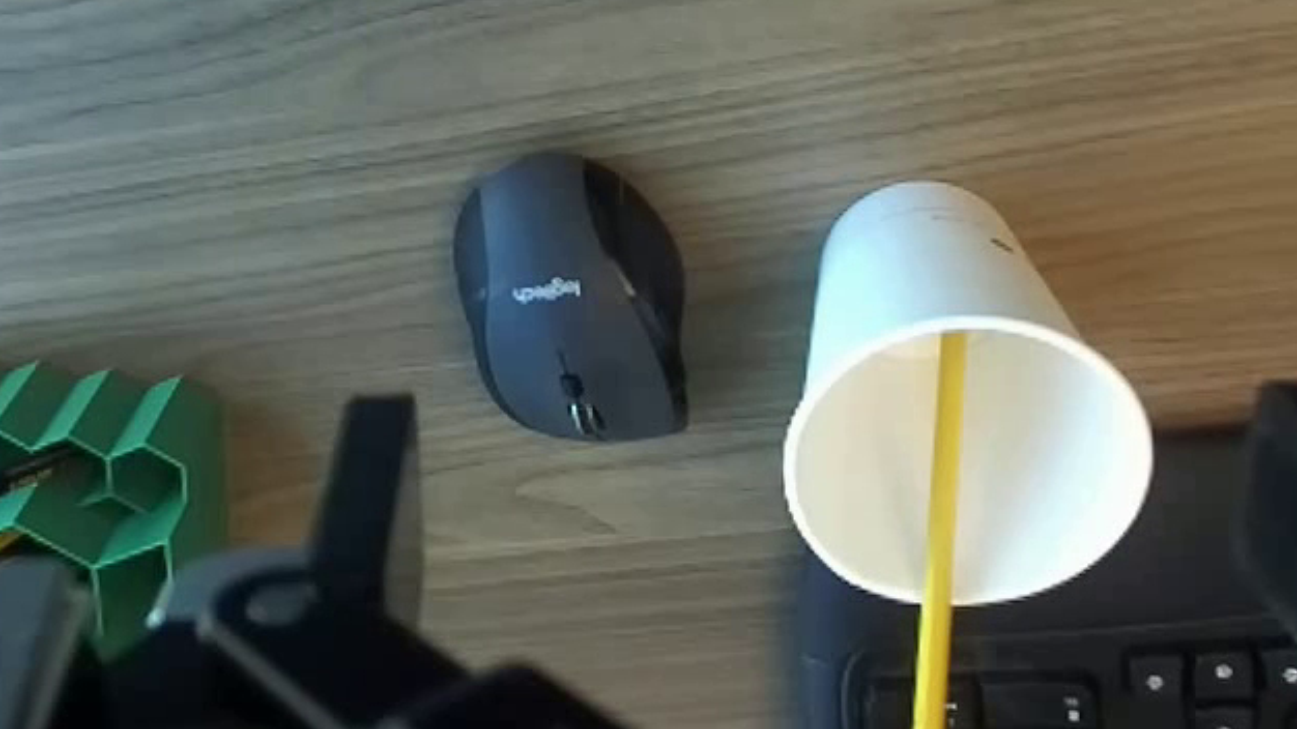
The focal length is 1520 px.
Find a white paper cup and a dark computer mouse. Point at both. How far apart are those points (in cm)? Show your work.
White paper cup: pixel (929, 270), depth ≈ 40.6 cm
Dark computer mouse: pixel (570, 274), depth ≈ 45.2 cm
Offset in the image plane ≈ 9.5 cm
Depth offset = 45.2 - 40.6 = 4.6 cm
Straight-line distance = √(offset in the image plane² + depth offset²) = √(9.5² + 4.6²) = 10.6 cm
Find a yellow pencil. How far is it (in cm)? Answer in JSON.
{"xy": [939, 518], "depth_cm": 41.5}
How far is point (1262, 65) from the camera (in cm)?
43.5
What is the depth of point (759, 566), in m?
0.544
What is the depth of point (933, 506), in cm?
41.7
